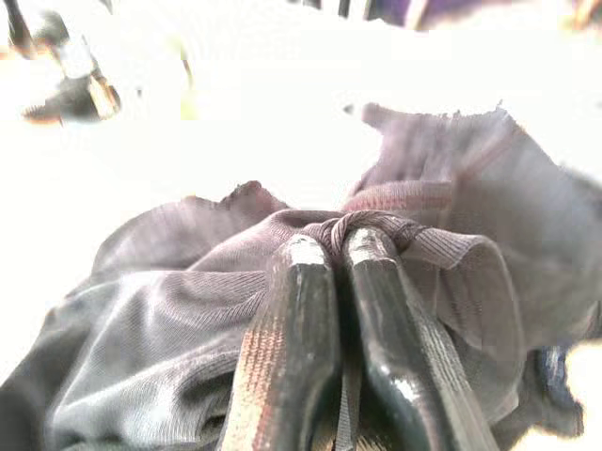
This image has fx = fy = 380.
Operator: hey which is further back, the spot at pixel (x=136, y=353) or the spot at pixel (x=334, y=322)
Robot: the spot at pixel (x=136, y=353)
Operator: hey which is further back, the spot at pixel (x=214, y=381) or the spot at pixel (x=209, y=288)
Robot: the spot at pixel (x=209, y=288)
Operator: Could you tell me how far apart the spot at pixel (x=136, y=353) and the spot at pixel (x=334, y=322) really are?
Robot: 80 millimetres
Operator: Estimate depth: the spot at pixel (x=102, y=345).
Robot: 121 millimetres
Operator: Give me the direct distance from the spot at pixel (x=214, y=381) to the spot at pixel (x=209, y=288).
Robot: 31 millimetres
